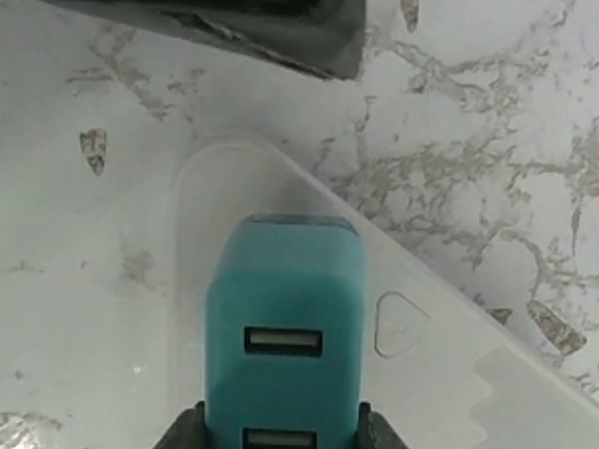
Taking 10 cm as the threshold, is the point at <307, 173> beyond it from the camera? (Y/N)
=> Y
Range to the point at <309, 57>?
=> around 13.2 cm
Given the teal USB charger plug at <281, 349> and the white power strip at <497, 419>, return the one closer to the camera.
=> the teal USB charger plug
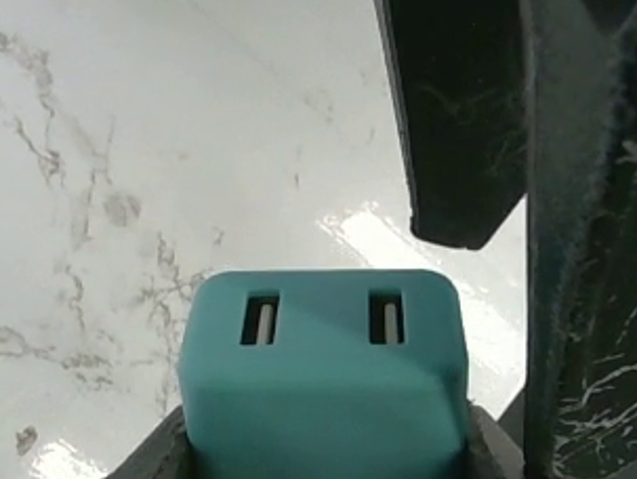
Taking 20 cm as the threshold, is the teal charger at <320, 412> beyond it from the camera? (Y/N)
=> N
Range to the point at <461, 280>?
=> around 33.5 cm
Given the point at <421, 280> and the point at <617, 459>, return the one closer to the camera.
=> the point at <617, 459>
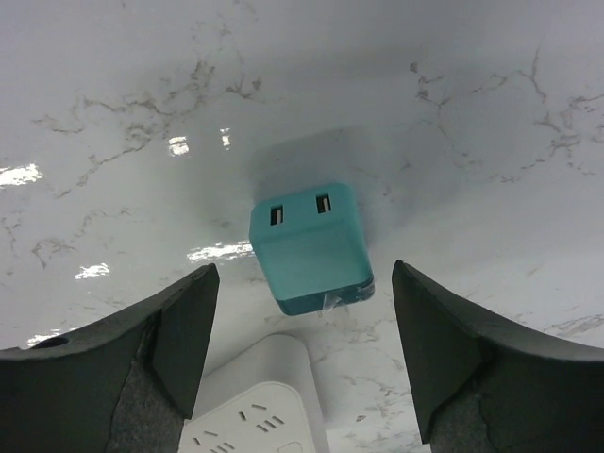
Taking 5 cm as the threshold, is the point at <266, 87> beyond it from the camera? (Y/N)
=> Y
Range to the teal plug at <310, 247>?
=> around 13.2 cm
